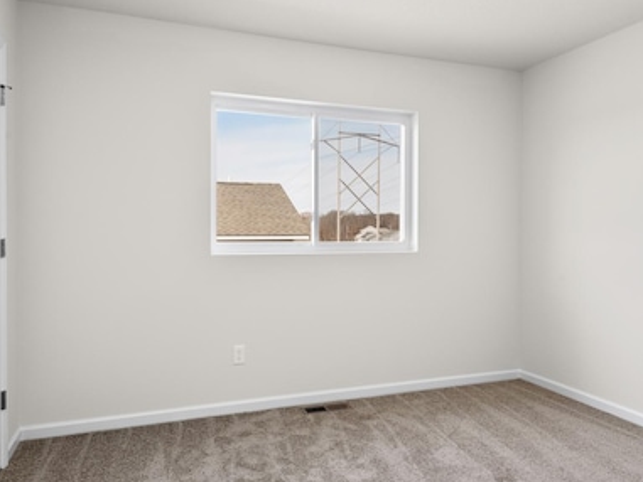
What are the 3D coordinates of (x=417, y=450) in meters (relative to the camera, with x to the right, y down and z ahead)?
(0.53, 1.16, 2.84)

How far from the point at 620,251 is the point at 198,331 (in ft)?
9.18

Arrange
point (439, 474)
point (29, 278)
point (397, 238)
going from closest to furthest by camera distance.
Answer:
point (439, 474) < point (29, 278) < point (397, 238)

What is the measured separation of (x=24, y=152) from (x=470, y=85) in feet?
10.3

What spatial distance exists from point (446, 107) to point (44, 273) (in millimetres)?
3004

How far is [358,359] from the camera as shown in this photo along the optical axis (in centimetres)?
375

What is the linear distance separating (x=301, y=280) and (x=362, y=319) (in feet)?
1.79

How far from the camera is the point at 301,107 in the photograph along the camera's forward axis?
3675 millimetres

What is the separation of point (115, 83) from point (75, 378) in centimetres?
179

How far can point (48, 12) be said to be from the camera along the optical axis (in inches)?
120

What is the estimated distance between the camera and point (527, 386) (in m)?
3.99

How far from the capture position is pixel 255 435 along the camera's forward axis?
10.0 feet

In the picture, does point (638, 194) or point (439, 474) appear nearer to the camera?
point (439, 474)

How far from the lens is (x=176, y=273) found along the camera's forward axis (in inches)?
130

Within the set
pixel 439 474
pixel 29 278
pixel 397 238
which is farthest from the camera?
pixel 397 238

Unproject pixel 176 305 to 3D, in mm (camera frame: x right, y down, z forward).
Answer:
(-915, 411, 3306)

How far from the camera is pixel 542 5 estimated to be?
300 cm

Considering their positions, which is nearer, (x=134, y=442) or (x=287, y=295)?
(x=134, y=442)

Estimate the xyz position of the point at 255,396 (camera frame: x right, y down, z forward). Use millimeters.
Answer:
(-439, 1047, 3489)

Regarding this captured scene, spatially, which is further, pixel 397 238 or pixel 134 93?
pixel 397 238

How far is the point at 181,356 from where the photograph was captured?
3316mm

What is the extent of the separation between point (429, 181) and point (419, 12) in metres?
1.27

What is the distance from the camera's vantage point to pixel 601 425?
10.4 feet
